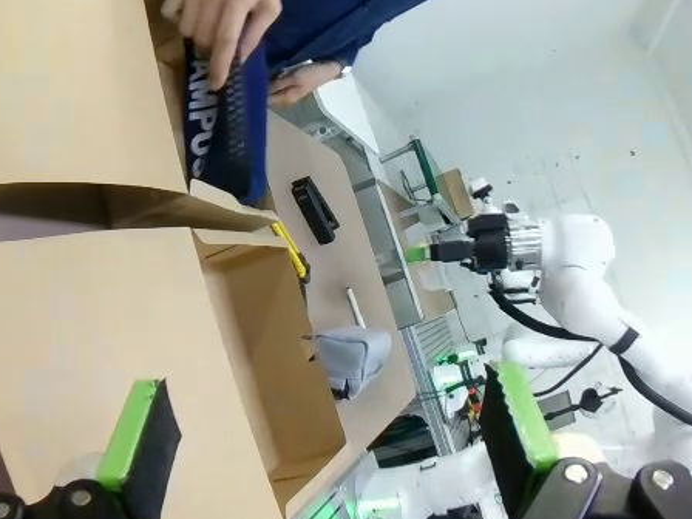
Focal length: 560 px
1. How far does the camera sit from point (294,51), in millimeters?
about 844 millimeters
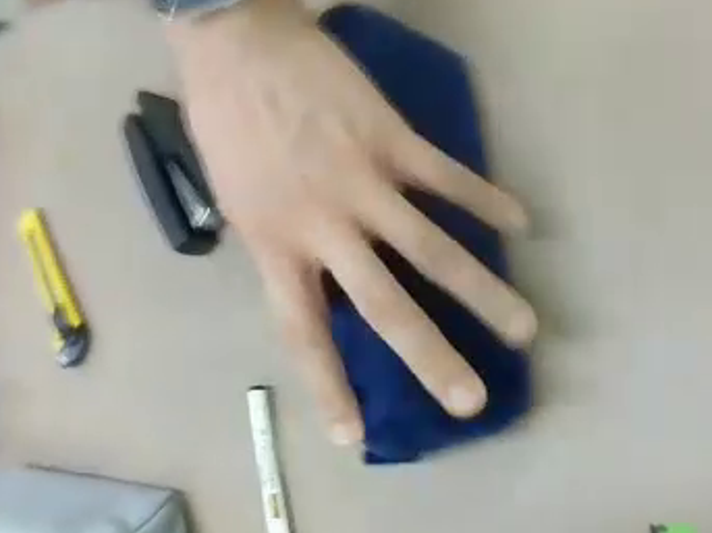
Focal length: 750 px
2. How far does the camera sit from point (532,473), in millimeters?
about 337 millimeters
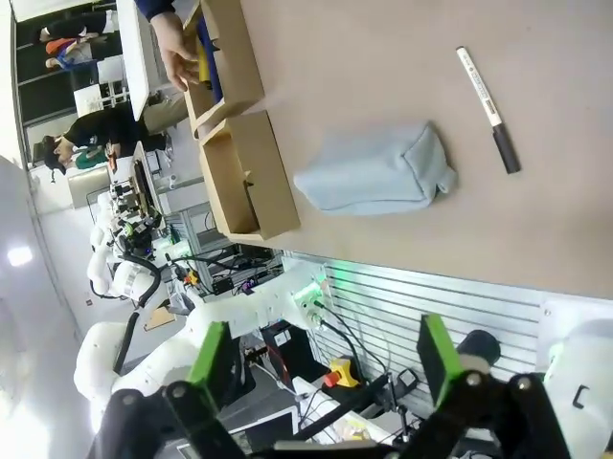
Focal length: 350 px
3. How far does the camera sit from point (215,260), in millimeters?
about 2352 millimeters
